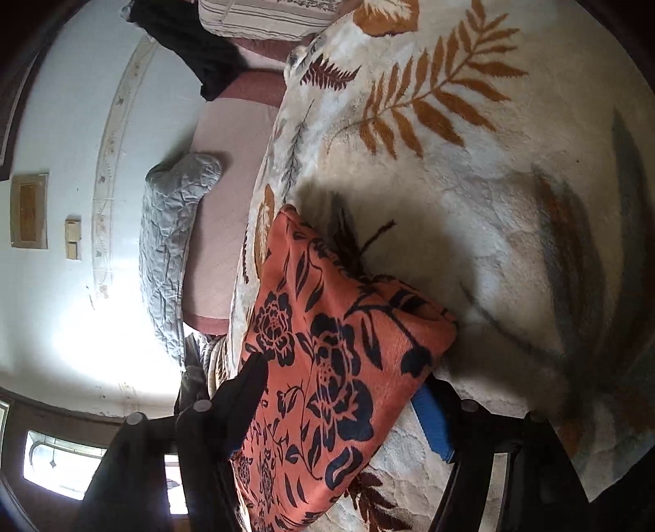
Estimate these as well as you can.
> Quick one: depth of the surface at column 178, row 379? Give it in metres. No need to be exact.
1.12
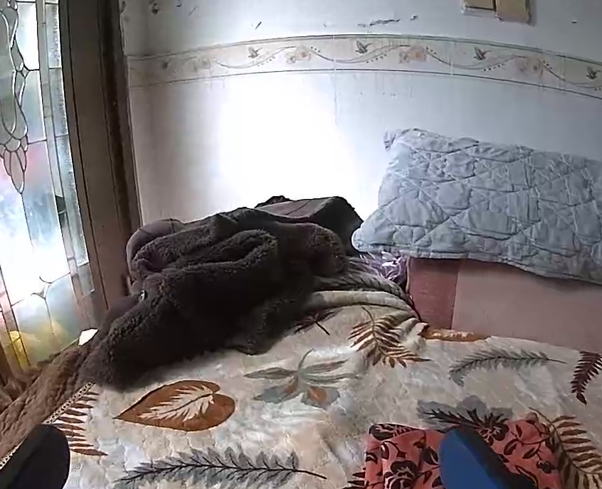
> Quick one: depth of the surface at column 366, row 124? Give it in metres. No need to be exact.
1.11
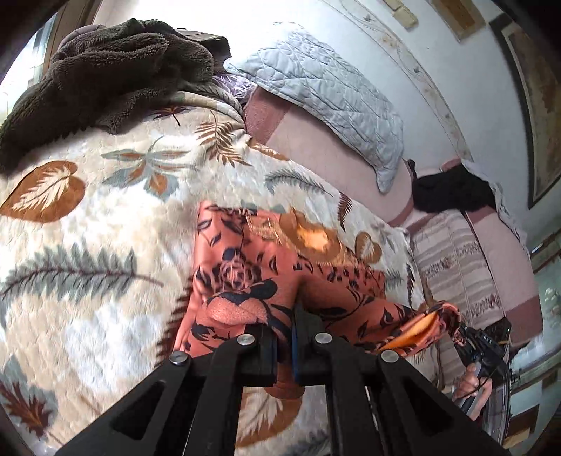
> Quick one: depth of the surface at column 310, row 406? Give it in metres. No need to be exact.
0.25
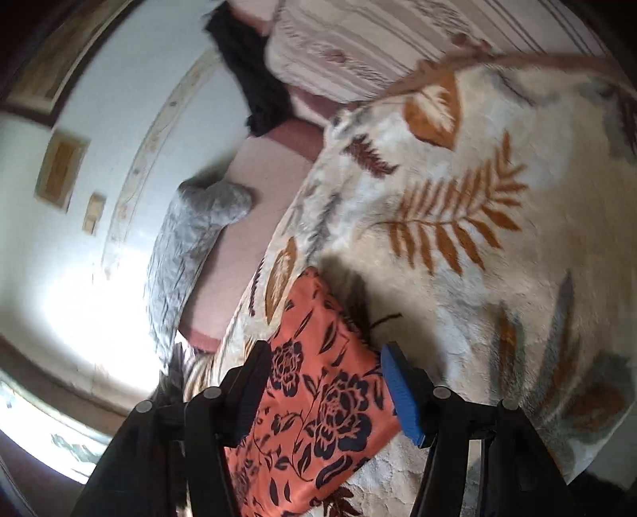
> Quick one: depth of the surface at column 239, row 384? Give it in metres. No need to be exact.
0.08
